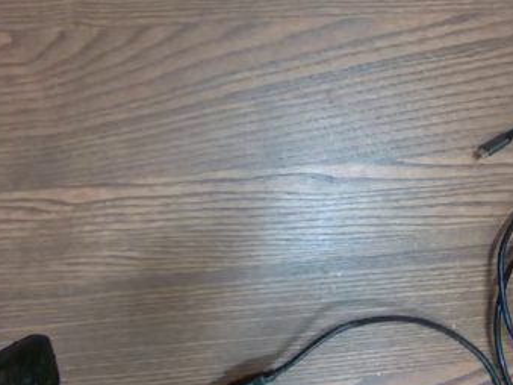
Distance and direction, both horizontal and vertical, from the gripper's aim to the small plug at (254, 382), in mm?
Answer:
left by 32 mm; down by 205 mm
After going 350 mm forward, am I still short of the small plug at (254, 382)? Return a boolean.
Answer:
false
